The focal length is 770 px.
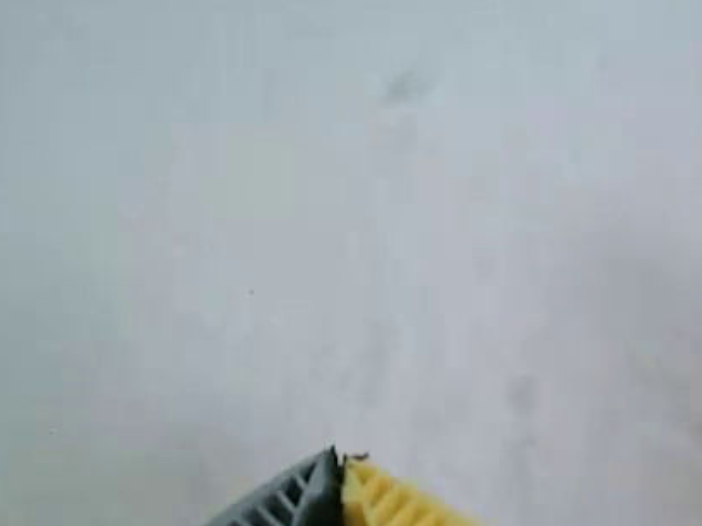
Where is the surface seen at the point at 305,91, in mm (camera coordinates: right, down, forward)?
(-18, -68, 313)

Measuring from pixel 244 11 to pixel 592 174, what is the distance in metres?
0.17

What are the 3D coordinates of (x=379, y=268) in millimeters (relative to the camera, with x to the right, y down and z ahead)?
(9, 2, 255)

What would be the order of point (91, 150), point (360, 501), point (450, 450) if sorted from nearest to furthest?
point (360, 501)
point (450, 450)
point (91, 150)

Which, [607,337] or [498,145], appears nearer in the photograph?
[607,337]

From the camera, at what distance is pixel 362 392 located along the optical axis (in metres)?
0.23

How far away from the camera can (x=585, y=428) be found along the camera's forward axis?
8.25 inches

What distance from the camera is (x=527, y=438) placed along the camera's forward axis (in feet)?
0.69

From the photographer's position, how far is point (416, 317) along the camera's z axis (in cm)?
24.1

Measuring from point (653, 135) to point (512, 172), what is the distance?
53 millimetres

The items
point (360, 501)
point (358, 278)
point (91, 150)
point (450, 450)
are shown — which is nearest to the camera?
point (360, 501)

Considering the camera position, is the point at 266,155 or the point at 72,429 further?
the point at 266,155

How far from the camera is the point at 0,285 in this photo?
0.28 metres

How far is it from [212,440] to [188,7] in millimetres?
216

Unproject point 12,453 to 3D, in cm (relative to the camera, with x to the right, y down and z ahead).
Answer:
(-10.1, 5.7, 23.4)

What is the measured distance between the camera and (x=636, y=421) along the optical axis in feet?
0.68

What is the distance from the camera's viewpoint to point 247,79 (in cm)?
32.3

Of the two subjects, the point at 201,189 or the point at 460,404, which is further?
the point at 201,189

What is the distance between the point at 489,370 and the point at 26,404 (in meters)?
0.14

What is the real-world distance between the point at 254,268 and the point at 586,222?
113 mm

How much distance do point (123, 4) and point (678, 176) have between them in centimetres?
25.7

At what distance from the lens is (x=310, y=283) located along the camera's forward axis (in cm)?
25.5

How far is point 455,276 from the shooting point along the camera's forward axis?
0.25 m
